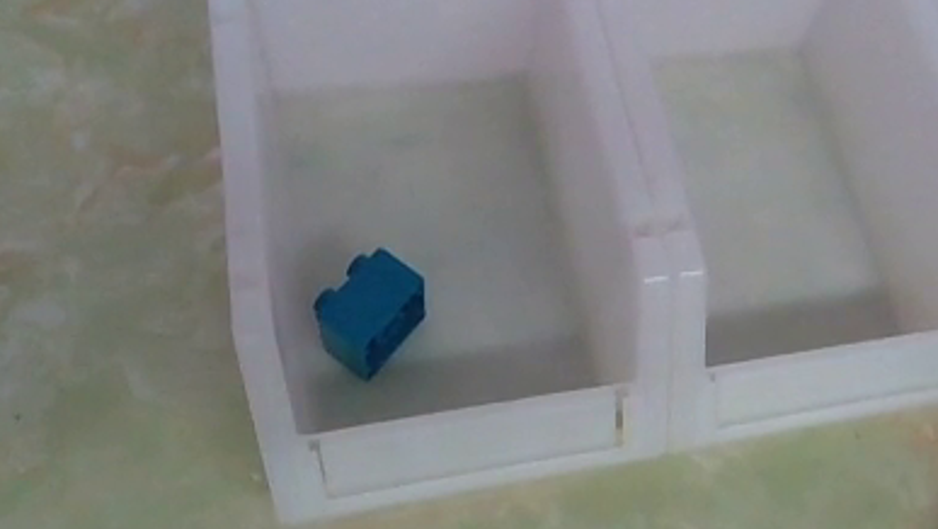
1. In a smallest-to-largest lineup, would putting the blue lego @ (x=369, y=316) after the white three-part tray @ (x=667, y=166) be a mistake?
Yes
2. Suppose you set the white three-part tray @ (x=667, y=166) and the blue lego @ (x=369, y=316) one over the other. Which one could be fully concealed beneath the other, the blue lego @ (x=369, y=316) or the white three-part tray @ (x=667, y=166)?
The blue lego
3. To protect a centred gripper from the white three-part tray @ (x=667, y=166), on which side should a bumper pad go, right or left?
Right
